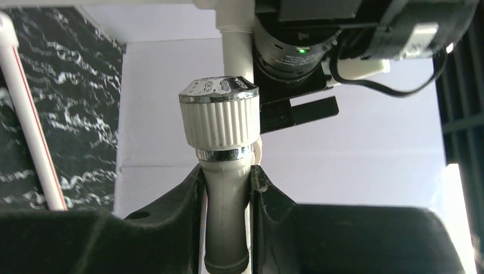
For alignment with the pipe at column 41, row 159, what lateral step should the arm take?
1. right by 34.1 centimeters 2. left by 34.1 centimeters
2
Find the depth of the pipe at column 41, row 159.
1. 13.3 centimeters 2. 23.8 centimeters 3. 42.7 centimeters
3
